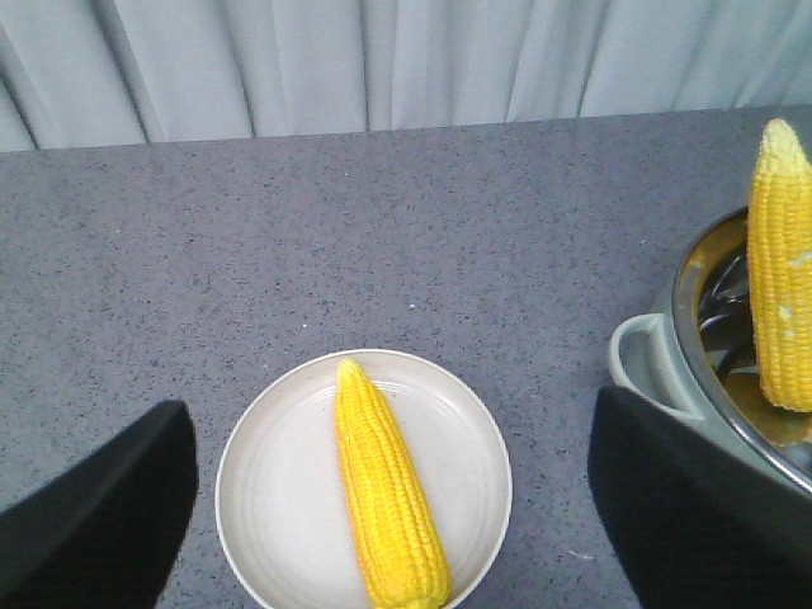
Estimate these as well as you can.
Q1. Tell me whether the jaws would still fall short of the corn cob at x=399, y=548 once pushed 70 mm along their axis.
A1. yes

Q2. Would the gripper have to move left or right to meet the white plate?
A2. left

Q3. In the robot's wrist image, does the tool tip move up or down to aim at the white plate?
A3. down

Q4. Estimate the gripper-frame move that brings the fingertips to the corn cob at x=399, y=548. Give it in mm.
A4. right 7 mm, down 204 mm, forward 177 mm

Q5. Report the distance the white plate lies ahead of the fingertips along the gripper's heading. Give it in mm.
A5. 228 mm

